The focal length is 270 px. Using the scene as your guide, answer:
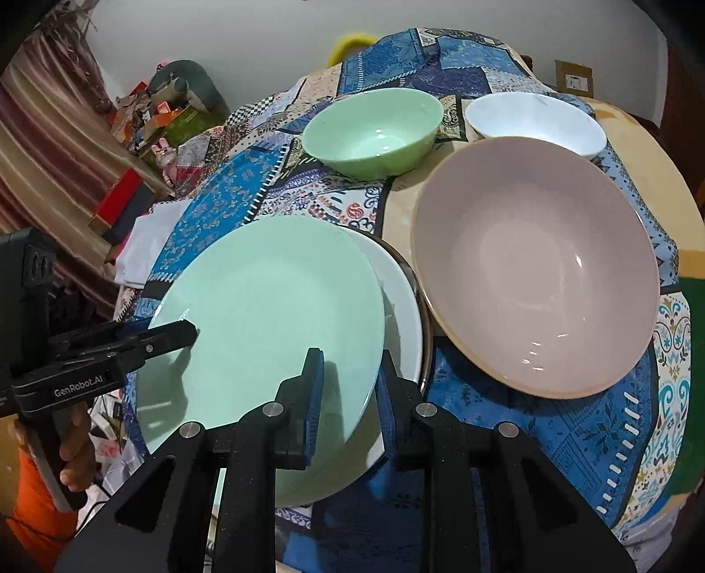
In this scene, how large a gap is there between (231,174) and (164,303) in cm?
29.4

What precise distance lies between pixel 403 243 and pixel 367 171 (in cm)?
8.0

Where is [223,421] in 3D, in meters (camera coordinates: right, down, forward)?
(-0.068, 0.072, 0.130)

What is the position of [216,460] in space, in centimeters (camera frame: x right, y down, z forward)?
(-3.8, 5.0, 6.4)

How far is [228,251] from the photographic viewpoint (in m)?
0.191

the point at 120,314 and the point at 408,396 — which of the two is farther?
the point at 120,314

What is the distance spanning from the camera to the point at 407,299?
14.4 cm

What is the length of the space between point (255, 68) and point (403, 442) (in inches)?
72.57

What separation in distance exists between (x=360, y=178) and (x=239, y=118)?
95.1cm

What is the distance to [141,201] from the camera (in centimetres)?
87.3

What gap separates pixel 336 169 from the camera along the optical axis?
232mm

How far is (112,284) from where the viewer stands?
1.243 m

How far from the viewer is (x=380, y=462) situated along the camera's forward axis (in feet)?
0.397

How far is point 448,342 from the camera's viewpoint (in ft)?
0.485

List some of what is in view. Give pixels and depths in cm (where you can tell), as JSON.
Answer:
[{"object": "pink bowl", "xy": [533, 265], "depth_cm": 15.1}, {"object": "green bowl", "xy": [375, 132], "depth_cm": 28.0}, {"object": "white plate", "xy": [403, 291], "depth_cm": 14.7}, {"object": "round table", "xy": [652, 146]}, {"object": "white bowl", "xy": [536, 121], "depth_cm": 19.7}]

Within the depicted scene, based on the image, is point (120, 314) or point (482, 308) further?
point (120, 314)

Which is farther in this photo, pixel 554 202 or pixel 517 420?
pixel 554 202

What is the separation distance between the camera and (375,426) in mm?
116
